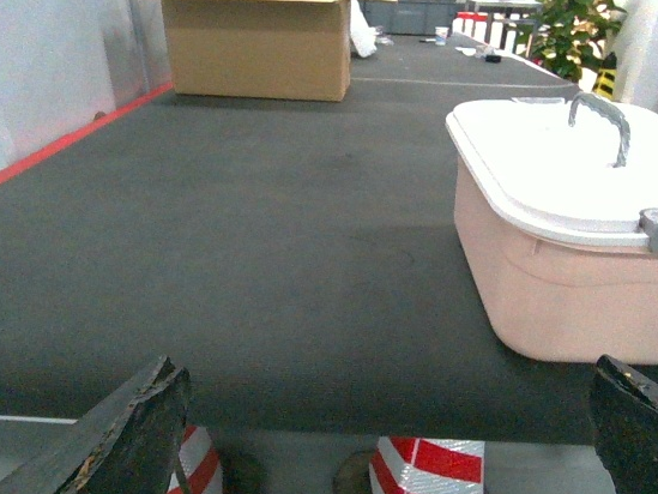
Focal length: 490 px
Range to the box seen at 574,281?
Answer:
353 millimetres
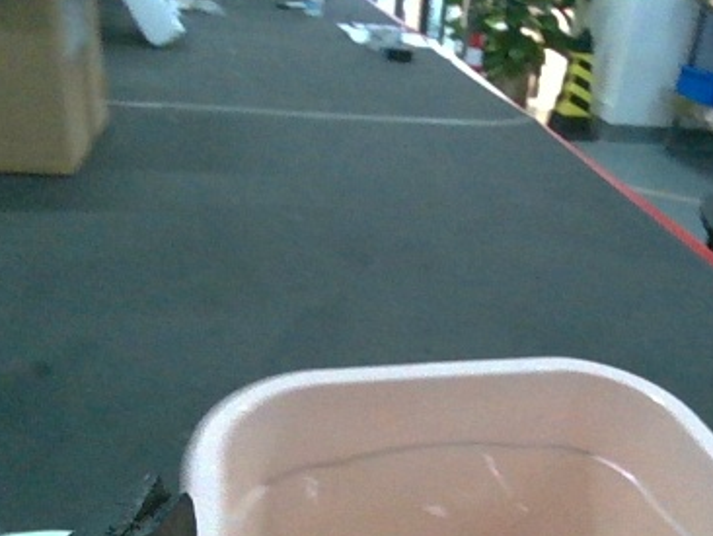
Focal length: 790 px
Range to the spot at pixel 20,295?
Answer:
754 millimetres
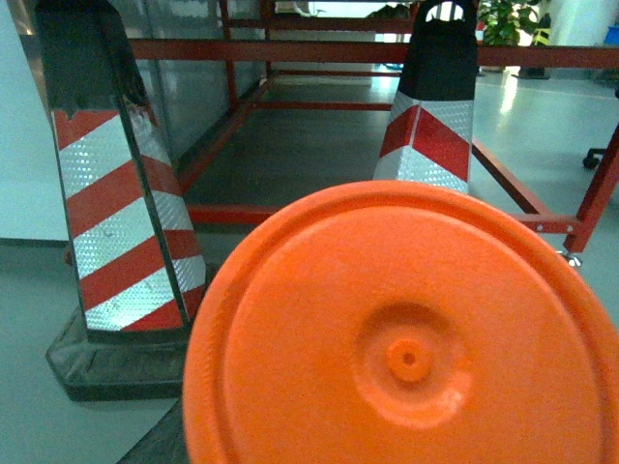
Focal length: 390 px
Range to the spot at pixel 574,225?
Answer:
1089 millimetres
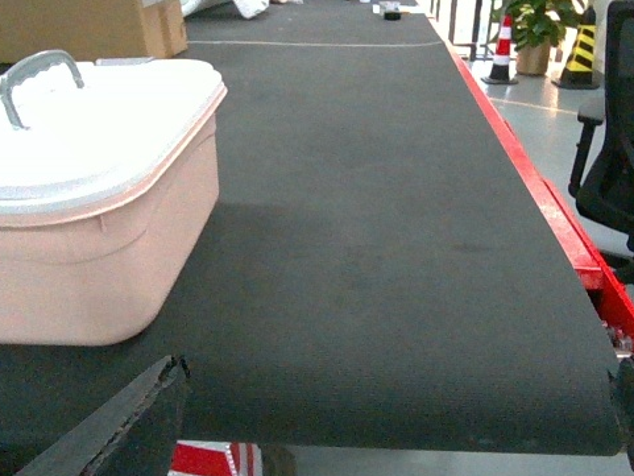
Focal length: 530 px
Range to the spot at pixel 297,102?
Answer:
1082 millimetres
